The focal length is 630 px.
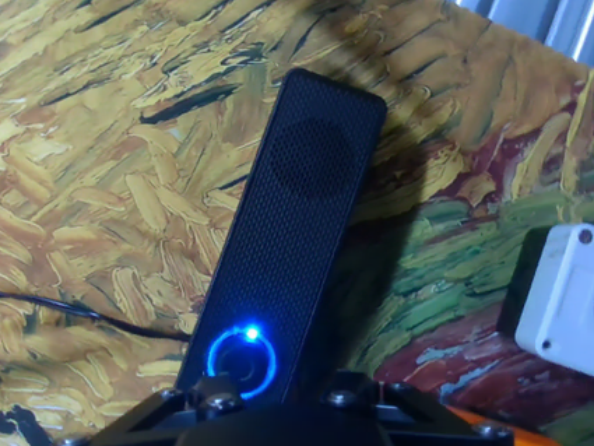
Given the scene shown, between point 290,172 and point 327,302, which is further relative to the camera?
point 327,302

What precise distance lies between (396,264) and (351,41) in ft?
0.458

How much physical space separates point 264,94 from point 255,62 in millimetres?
21

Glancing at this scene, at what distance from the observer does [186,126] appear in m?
0.387

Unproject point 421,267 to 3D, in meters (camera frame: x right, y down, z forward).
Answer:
(0.075, 0.027, 0.383)

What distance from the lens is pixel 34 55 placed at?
1.275ft

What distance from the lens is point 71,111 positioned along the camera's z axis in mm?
387

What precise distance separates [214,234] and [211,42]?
4.66 inches

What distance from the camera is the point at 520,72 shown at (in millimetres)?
387

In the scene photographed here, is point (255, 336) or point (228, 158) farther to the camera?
point (228, 158)

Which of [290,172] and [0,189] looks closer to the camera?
[290,172]

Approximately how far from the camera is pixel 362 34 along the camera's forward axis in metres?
0.387

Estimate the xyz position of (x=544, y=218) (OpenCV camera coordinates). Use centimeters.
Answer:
(14.9, -0.3, 38.3)

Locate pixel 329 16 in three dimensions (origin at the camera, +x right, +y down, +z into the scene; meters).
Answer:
(0.020, -0.128, 0.387)

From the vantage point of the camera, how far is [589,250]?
0.317 m

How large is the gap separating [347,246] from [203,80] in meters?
0.135

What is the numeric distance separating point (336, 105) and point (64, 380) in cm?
22.9

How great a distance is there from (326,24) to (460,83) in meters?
0.090

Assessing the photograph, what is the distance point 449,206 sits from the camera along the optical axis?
0.382m

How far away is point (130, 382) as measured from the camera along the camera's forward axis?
380 mm

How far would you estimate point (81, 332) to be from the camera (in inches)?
15.01
